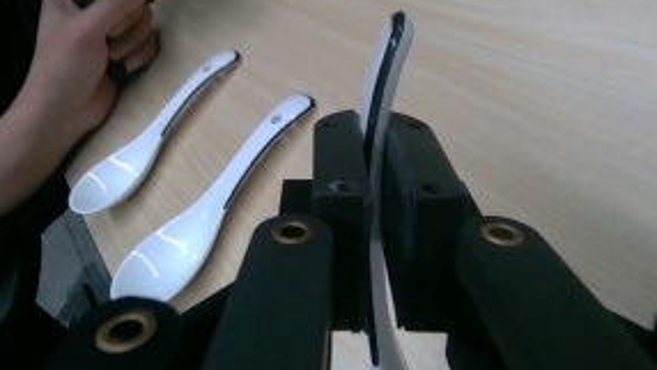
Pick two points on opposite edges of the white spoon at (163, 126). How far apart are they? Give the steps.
Actual span: about 13.1 cm
Endpoints: (78, 213), (237, 53)
Span in pixels = sqrt((237 - 78)^2 + (213 - 53)^2) = 226 px
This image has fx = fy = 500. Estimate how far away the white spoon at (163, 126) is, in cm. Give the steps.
Depth = focal length * actual span / span in pixels = 500 * 13.1 / 226 = 29.0 cm
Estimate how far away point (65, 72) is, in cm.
31.8
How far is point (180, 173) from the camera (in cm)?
28.9
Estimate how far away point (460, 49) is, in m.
0.221
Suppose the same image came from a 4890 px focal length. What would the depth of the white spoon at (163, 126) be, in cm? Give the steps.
Depth = focal length * actual span / span in pixels = 4890 * 13.1 / 226 = 283.4 cm
